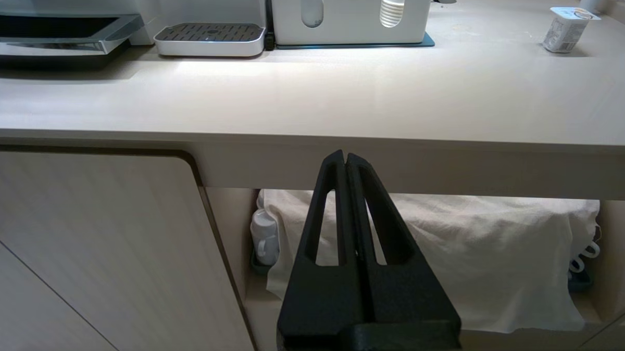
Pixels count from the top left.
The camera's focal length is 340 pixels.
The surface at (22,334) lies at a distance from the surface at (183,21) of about 97.9 centimeters.
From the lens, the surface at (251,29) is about 62.0 centimeters away.
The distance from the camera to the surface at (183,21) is 64.0 centimeters.
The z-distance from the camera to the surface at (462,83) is 51.8 centimeters.
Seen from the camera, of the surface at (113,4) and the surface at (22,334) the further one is the surface at (22,334).
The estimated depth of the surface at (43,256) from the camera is 64.6 centimeters.
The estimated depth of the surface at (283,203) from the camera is 75.0 centimeters.
